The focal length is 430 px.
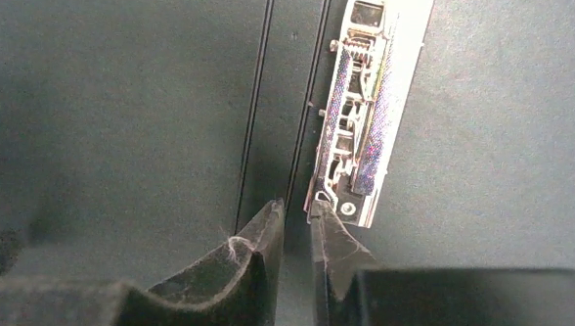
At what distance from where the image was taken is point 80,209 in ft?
0.595

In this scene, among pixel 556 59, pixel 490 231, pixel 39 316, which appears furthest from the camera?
pixel 490 231

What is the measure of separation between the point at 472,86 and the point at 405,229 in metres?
0.061

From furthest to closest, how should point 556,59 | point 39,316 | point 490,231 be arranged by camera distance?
point 490,231
point 556,59
point 39,316

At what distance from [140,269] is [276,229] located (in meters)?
0.090

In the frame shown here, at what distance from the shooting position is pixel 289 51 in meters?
0.152

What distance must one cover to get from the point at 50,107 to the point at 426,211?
152 mm

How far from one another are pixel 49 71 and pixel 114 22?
33 millimetres

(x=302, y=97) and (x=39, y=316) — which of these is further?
(x=302, y=97)

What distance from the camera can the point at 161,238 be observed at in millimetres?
182

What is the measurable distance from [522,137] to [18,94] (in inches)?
7.59

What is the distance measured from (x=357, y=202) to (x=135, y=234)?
9.4 cm

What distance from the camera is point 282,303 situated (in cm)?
18.6

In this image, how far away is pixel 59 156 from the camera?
0.573 ft

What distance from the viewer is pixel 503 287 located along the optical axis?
0.032 m

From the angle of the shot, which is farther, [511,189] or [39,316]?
[511,189]

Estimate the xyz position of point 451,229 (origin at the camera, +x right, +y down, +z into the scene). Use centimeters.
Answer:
(6.7, 2.7, 16.8)

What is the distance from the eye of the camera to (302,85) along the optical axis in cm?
15.6

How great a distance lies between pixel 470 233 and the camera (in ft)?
0.549

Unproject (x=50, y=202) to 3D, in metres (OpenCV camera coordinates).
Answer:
(-0.098, 0.016, 0.182)

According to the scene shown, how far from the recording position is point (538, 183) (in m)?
0.158

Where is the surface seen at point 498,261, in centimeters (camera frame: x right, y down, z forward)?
(8.8, 4.1, 17.0)

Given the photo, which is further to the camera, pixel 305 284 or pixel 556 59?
pixel 305 284
